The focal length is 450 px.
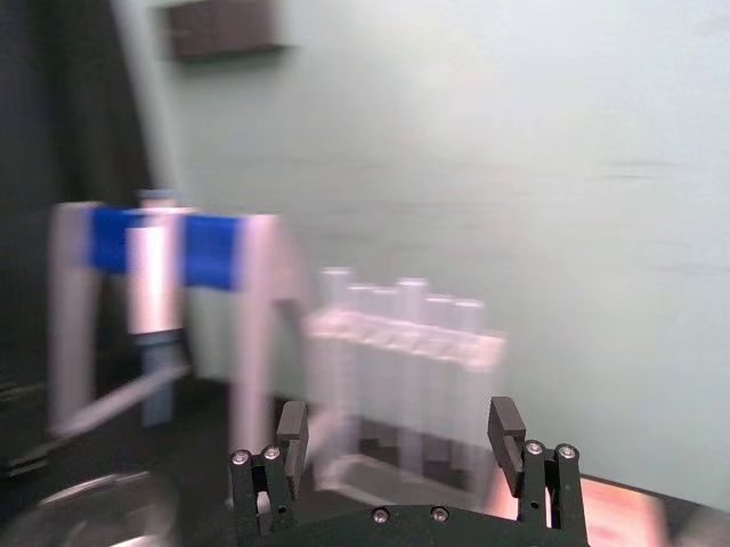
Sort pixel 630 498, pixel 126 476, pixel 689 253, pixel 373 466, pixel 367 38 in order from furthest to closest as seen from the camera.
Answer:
pixel 367 38
pixel 689 253
pixel 373 466
pixel 630 498
pixel 126 476

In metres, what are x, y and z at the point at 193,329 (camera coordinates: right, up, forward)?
(-0.385, -0.126, 1.010)

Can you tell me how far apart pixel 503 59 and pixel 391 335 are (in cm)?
46.5

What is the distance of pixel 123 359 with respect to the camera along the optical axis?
71.1 centimetres

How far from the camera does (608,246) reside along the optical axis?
25.43 inches

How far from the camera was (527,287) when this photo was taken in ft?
2.342

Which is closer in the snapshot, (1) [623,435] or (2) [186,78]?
(1) [623,435]

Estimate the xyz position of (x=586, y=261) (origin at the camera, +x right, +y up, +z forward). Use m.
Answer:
(0.331, 0.019, 0.664)

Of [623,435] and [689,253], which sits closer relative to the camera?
[689,253]

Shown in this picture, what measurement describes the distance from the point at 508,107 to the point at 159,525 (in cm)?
63.7

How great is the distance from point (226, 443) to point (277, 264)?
0.807ft

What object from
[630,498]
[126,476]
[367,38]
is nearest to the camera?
[126,476]

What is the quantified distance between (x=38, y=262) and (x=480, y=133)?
2.553ft

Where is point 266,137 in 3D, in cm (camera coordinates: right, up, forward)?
(-17.9, 25.2, 82.2)

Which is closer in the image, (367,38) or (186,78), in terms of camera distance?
(367,38)

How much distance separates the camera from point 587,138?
2.006 feet

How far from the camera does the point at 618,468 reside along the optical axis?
2.452 ft

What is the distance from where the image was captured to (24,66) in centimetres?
71.3

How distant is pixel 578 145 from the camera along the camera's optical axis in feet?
2.029

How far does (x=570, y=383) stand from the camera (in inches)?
29.00

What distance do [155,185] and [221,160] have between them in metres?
0.146

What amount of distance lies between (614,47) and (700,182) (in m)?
0.208

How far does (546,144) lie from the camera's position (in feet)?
2.081
